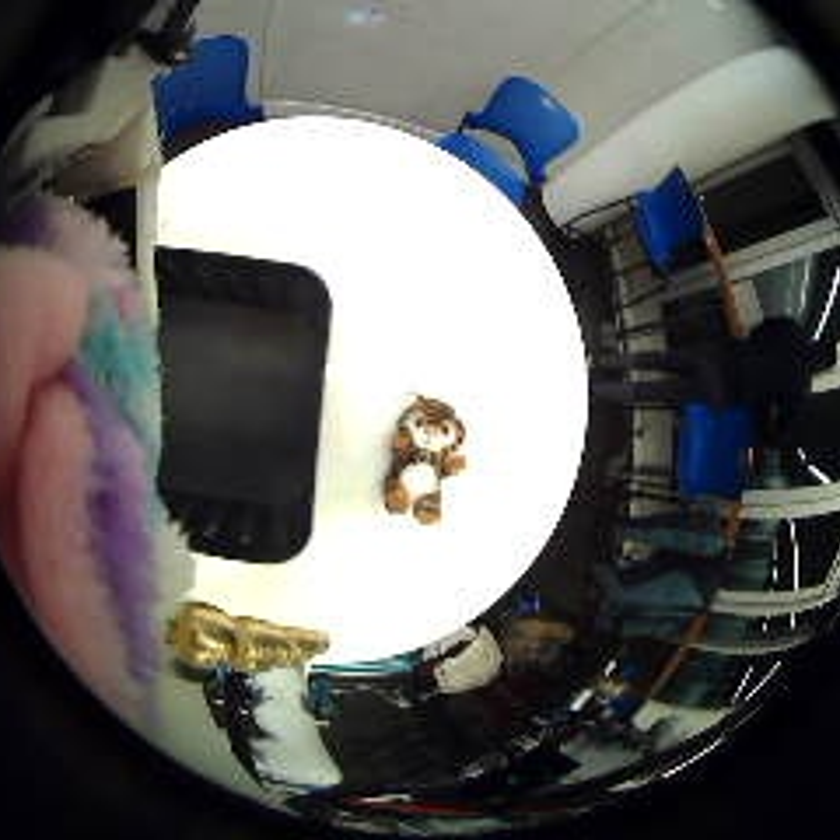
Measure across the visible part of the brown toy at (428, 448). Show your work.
Real span ≈ 15.7 cm
Edge pixels: (417, 518), (437, 401)
Span in the image = sqrt((437 - 417)^2 + (518 - 401)^2) = 119 px
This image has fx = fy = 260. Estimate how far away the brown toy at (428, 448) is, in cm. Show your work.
Depth = focal length * real span / span in the image = 260 * 15.7 / 119 = 34.3 cm
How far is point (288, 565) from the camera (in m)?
0.28
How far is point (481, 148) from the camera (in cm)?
106.6
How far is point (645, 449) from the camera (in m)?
1.91
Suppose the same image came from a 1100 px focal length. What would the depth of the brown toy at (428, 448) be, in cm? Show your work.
Depth = focal length * real span / span in the image = 1100 * 15.7 / 119 = 145.1 cm
